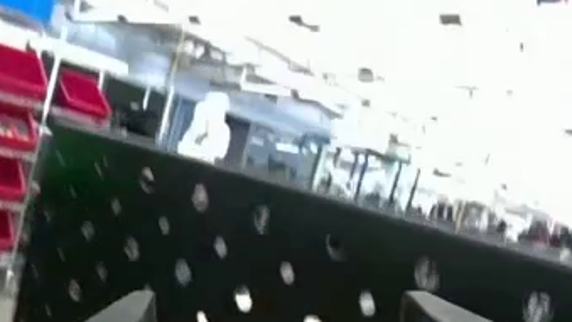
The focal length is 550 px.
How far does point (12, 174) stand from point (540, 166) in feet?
11.741

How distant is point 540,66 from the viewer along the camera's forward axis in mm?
3754

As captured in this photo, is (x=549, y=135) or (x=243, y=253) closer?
(x=243, y=253)

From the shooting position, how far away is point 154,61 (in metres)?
4.680

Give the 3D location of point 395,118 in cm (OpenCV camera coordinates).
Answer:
(84.8, -32.1, 447.6)

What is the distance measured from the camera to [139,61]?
458.7cm

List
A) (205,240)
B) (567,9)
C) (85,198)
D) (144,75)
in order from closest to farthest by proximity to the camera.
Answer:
(205,240) → (85,198) → (567,9) → (144,75)

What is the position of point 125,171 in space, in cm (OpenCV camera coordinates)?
(-5.9, 0.4, 19.4)

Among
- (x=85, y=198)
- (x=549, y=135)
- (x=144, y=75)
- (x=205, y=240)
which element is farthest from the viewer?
(x=144, y=75)

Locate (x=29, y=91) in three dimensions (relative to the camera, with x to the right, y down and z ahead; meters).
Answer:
(-1.569, -0.426, 3.218)

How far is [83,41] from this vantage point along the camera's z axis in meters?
4.263

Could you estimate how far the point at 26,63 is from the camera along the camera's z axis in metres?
3.251

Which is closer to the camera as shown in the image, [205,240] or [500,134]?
[205,240]

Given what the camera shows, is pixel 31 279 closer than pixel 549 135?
Yes

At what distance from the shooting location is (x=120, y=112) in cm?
448.2

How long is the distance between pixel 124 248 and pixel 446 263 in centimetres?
11.2

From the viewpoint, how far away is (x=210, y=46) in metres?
4.758

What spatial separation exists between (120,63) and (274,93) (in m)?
1.306

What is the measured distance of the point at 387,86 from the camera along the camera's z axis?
4.510 m

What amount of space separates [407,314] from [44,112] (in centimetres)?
355.3

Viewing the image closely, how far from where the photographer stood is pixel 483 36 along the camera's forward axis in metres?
3.774

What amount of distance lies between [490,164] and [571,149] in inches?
20.34

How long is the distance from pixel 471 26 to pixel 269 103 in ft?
5.545
